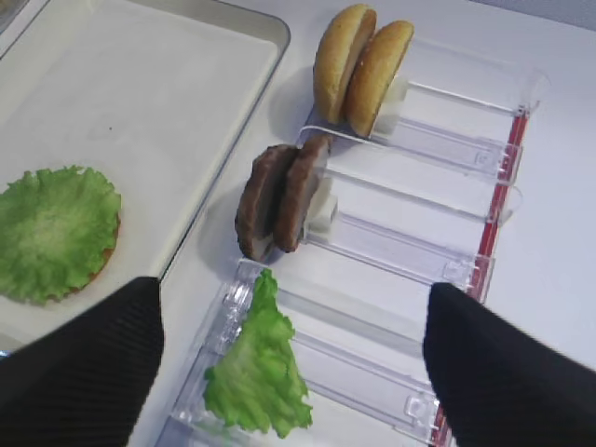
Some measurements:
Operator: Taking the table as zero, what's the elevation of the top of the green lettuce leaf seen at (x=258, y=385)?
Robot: 98mm
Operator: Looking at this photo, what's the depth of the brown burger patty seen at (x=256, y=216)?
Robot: 289mm
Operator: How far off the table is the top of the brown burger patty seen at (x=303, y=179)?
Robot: 101mm
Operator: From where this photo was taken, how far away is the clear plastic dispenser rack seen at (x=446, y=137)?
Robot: 407mm
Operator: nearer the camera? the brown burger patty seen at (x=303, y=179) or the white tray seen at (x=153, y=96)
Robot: the brown burger patty
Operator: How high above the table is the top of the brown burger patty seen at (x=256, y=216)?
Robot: 101mm
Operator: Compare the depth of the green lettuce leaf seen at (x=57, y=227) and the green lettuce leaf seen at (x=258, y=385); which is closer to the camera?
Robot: the green lettuce leaf seen at (x=258, y=385)
